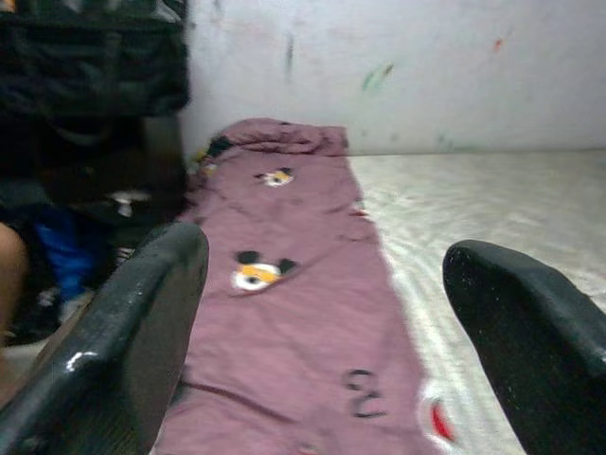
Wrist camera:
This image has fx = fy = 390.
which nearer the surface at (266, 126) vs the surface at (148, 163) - the surface at (148, 163)
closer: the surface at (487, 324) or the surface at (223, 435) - the surface at (487, 324)
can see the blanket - true
